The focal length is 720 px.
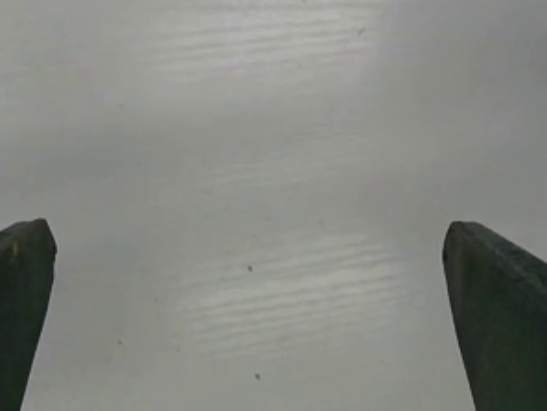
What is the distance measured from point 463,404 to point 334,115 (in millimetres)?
149

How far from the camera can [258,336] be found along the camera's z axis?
0.980ft

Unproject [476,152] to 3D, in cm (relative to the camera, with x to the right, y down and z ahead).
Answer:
(9.2, -2.5, 32.7)

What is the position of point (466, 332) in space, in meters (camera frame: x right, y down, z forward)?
(0.036, 0.023, 0.135)

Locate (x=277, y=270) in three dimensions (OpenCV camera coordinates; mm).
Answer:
(2, 26, 299)

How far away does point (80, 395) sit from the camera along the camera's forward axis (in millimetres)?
276

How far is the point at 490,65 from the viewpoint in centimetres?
32.5

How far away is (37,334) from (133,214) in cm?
13.3

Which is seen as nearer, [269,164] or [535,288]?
[535,288]

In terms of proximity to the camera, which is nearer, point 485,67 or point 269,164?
point 269,164

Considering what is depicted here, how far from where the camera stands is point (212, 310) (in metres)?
0.291

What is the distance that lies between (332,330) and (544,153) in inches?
5.23

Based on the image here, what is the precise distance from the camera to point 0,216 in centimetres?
25.9

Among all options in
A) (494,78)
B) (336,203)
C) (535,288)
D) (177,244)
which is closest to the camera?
(535,288)

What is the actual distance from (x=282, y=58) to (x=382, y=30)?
0.156 ft

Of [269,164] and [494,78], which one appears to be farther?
[494,78]

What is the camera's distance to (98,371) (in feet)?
0.910

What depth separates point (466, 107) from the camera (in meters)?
0.323

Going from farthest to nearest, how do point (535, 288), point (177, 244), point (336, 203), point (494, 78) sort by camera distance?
point (494, 78)
point (336, 203)
point (177, 244)
point (535, 288)

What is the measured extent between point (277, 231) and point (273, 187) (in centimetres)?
1.8

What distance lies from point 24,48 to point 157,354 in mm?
126

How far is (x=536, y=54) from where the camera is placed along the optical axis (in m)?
0.333

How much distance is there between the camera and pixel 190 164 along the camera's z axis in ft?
0.923
